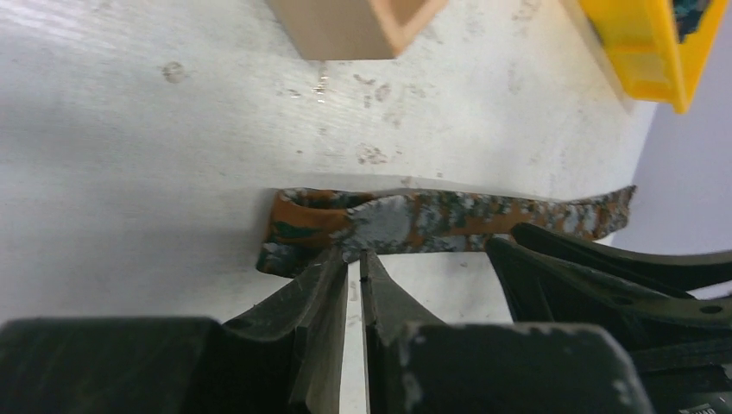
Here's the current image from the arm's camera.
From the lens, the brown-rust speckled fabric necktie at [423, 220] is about 21.9 cm away.
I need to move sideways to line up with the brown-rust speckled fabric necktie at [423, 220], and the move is 3.9 cm right.
